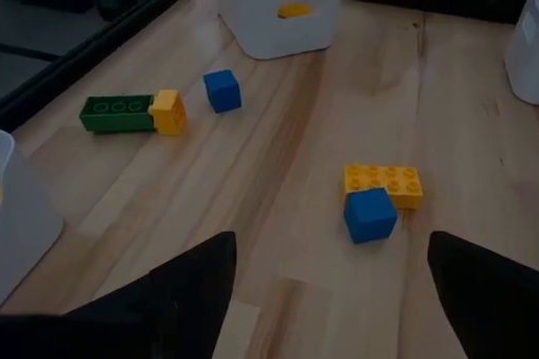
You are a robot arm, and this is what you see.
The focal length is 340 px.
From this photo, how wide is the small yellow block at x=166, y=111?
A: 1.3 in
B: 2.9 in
A: 1.3 in
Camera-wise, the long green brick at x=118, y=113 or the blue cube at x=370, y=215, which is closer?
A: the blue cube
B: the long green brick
A: the blue cube
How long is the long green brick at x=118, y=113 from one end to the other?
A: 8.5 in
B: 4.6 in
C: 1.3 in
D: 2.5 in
D: 2.5 in
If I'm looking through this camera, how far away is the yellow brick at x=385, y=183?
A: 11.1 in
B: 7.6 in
A: 11.1 in
